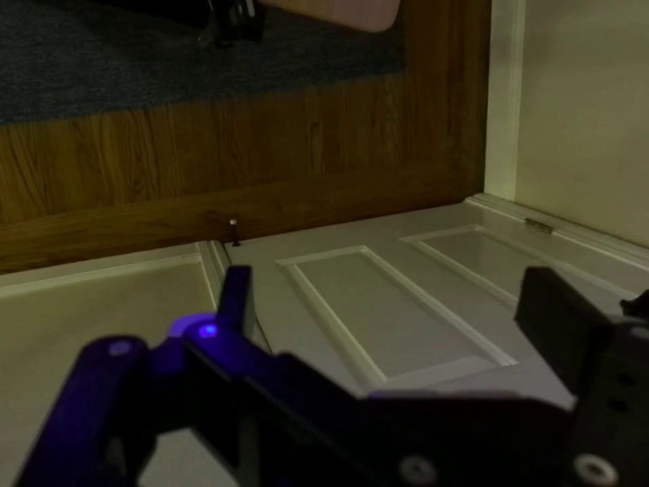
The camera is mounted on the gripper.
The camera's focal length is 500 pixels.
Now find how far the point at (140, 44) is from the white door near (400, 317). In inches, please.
Somewhere around 35.1 inches.

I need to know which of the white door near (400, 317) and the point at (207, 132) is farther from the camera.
That's the point at (207, 132).

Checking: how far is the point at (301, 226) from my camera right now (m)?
Estimated at 1.463 meters.

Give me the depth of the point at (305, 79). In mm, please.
Somewhere near 1338 millimeters.

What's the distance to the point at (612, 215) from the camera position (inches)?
About 48.5 inches.

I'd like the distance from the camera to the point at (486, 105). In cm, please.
154.9 centimeters, roughly.

